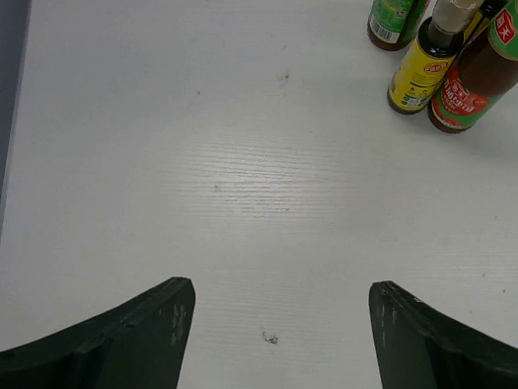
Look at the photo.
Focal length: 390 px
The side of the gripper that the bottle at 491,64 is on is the right.
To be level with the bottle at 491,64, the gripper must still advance 20.5 cm.
